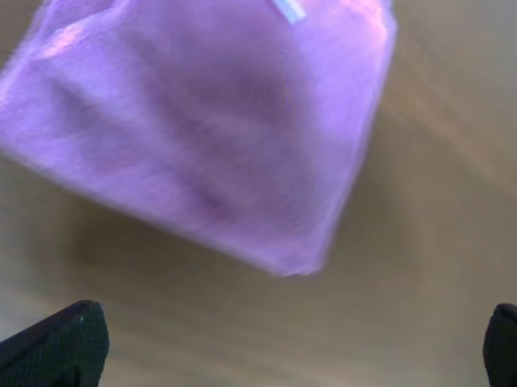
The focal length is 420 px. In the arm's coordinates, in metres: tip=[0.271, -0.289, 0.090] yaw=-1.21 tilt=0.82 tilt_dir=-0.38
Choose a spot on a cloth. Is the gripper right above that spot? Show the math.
Cloth: at (184, 105)
Spot straight below the gripper: (153, 277)
Gap right in the image ≈ 0.007 m
Gap up in the image ≈ 0.072 m
Image right, in the arm's axes = (cos(yaw), sin(yaw)) = (cos(-1.21), sin(-1.21)) = (0.353, -0.936)
Image up, in the arm's axes = (-sin(yaw), cos(yaw)) = (0.936, 0.353)
Move = gap right · image right + gap up · image up = 0.007 · (0.353, -0.936) + 0.072 · (0.936, 0.353) = (0.070, 0.019) m
Goal = tip + move = (0.271, -0.289) + (0.070, 0.019) = (0.341, -0.270) m
Length of the move = √(0.070² + 0.019²) = 0.073 m
Lined up (within 0.02 m)? 0.073 ≥ 0.02, so no
